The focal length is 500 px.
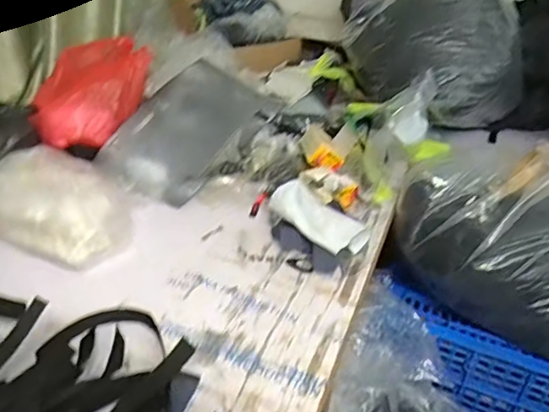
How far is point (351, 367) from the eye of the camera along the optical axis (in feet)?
2.856

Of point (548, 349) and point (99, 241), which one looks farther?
point (548, 349)

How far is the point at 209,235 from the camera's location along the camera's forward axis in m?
0.807

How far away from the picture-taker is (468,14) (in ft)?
3.475

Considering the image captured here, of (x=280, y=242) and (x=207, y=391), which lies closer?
(x=207, y=391)

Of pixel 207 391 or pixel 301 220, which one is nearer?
pixel 207 391

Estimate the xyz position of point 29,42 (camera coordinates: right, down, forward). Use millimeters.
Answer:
(-556, -372, 1136)

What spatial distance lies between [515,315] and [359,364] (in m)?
0.273

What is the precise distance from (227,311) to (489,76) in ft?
2.445

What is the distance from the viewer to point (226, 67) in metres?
1.110

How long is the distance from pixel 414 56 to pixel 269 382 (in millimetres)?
782

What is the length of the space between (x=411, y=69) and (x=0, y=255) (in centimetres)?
85.5

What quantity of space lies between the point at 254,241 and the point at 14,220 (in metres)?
0.348

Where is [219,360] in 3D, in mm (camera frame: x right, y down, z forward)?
(-65, 181, 586)

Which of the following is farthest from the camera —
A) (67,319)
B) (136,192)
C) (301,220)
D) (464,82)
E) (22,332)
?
(464,82)

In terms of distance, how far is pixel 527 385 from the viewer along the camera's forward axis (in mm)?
881

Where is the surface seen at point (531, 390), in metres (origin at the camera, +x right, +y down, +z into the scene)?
(0.454, 0.326, 0.882)

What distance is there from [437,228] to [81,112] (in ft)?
2.187

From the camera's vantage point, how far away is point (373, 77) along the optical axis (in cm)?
113.7

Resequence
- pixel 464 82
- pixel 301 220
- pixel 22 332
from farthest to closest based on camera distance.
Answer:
pixel 464 82 → pixel 301 220 → pixel 22 332

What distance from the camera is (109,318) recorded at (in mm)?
614

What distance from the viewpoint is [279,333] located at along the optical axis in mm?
633

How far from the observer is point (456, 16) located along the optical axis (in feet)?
3.539
